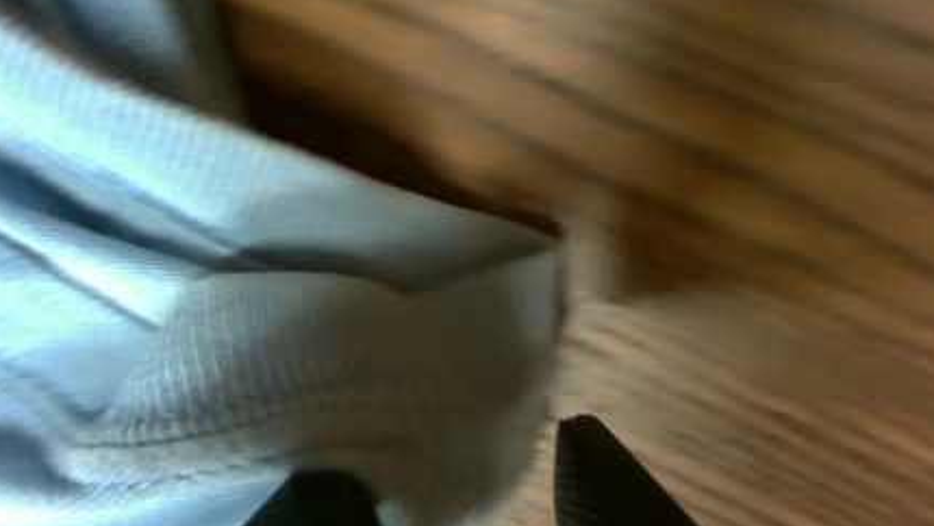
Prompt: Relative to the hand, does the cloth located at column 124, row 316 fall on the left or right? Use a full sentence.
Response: Relative to the end effector, the cloth located at column 124, row 316 falls on the left.

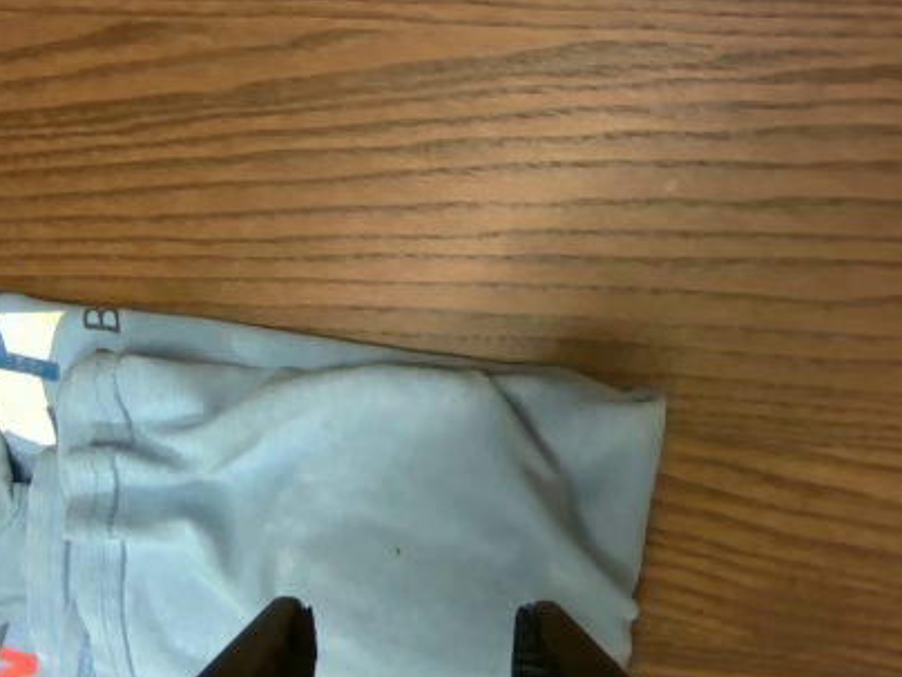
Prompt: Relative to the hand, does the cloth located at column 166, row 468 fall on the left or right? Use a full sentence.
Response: Relative to the end effector, the cloth located at column 166, row 468 falls on the left.

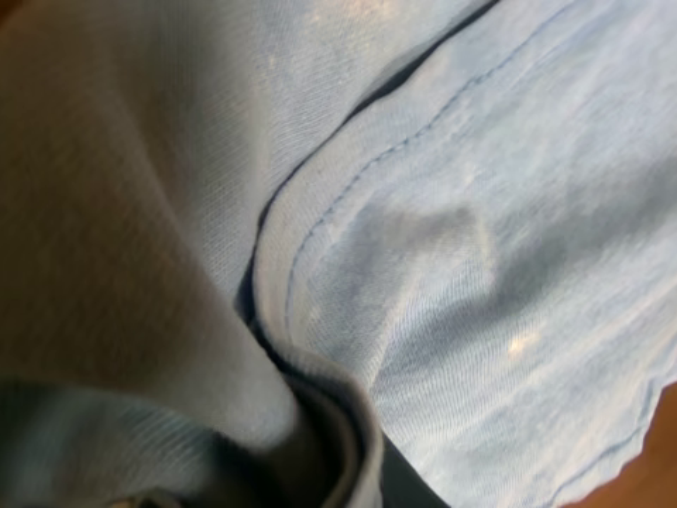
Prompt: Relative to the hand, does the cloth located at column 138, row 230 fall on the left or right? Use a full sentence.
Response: Relative to the end effector, the cloth located at column 138, row 230 falls on the left.

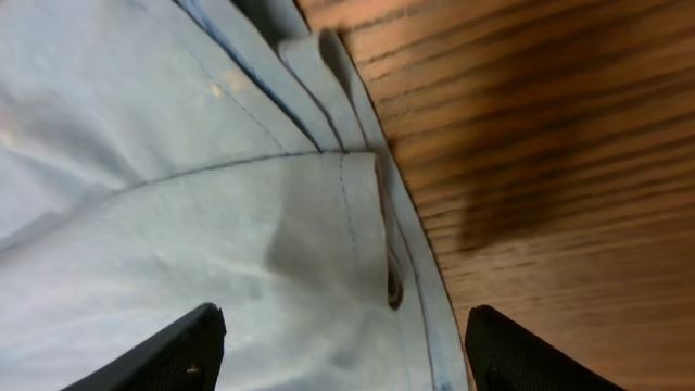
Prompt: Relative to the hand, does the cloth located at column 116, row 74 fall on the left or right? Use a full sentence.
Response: Relative to the end effector, the cloth located at column 116, row 74 falls on the left.

